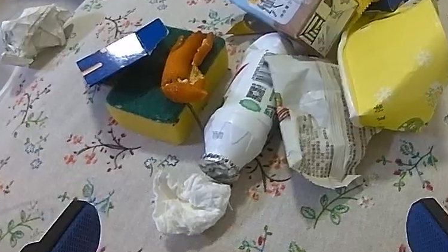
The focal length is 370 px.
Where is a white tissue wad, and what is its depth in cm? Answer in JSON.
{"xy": [188, 204], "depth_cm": 20.5}
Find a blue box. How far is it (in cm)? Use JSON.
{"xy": [123, 52], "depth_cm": 23.5}
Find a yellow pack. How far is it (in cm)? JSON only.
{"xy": [397, 67], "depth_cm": 20.4}
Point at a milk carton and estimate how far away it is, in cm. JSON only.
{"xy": [289, 4], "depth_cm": 25.2}
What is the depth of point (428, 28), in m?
0.20
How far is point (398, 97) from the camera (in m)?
0.20
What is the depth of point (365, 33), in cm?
24.0
